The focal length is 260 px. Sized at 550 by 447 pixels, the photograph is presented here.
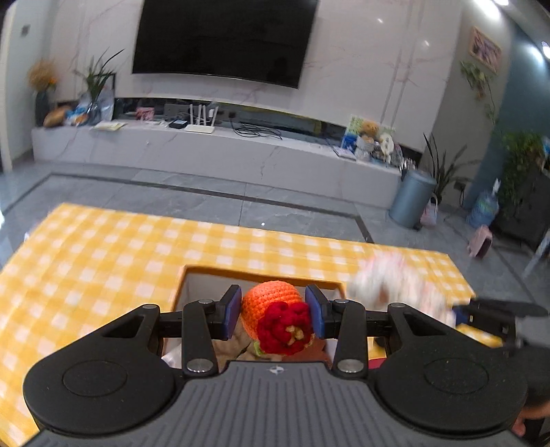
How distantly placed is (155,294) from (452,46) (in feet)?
7.508

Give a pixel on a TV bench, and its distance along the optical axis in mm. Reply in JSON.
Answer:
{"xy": [213, 151], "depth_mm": 1493}

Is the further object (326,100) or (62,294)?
(326,100)

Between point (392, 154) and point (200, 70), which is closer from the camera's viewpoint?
point (200, 70)

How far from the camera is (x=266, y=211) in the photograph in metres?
1.385

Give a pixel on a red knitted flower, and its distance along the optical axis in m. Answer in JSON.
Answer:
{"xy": [285, 328], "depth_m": 0.118}

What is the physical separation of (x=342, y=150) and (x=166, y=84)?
130.0 cm

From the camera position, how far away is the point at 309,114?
5.239 ft

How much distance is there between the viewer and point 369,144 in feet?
5.188

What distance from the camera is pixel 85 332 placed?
0.890ft

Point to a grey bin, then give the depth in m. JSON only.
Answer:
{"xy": [411, 198], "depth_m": 1.488}

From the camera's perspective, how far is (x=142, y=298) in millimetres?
352

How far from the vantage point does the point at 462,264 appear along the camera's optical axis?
1346mm

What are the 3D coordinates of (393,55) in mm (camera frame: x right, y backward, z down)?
(796, -1320, -1192)

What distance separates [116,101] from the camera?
4.766ft

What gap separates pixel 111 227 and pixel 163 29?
1459 millimetres

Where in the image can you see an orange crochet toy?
(268, 299)

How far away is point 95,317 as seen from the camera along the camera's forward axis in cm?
29.7

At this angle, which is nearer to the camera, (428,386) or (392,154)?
(428,386)

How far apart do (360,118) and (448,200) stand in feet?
3.867

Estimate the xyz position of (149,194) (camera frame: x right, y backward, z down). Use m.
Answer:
(-0.701, -1.292, -0.195)
